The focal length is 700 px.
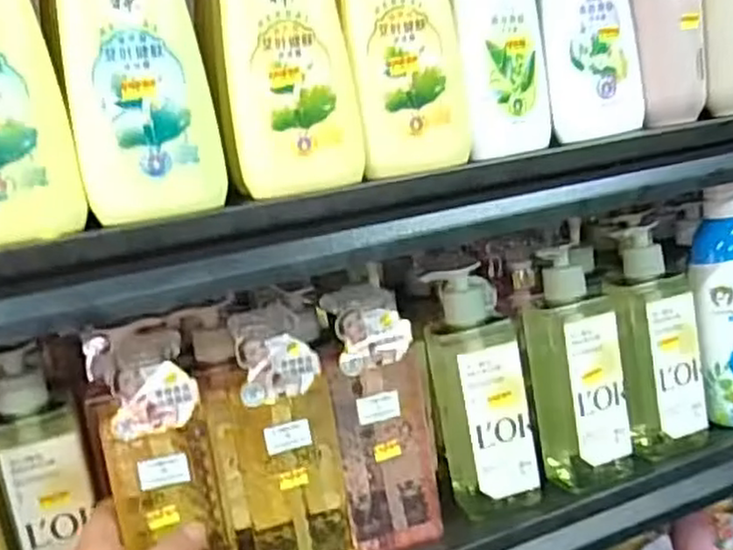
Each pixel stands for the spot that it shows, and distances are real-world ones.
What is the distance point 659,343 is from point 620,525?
16.9cm

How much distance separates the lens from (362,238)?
1.601 feet

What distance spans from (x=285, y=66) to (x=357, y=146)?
7.6 centimetres

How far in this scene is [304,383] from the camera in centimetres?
52.7

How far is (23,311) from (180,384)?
0.124m

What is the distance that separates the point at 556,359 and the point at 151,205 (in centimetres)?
35.9

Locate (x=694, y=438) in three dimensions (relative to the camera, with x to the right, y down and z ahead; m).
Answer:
(0.312, 0.156, 0.662)

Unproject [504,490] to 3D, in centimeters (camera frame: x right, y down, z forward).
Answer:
(11.9, 18.5, 60.0)

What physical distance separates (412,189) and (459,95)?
9.4 centimetres

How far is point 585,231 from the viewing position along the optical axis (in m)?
0.771

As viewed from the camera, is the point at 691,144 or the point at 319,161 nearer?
the point at 319,161

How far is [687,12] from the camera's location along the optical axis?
59.1cm

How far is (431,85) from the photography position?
515 millimetres

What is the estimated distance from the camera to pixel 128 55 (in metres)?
0.440

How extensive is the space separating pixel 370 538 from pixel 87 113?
15.23 inches

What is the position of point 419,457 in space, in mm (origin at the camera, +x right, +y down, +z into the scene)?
(44, 154, 590)

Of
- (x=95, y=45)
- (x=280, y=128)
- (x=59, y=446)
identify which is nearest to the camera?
(x=95, y=45)

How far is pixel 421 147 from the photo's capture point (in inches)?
20.69

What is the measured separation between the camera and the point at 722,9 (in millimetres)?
603

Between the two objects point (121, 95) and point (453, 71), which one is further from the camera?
point (453, 71)

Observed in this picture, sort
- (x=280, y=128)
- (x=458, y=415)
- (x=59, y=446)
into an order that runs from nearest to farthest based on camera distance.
1. (x=280, y=128)
2. (x=59, y=446)
3. (x=458, y=415)

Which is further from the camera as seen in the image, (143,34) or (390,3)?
(390,3)

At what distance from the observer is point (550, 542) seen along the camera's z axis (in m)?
0.608
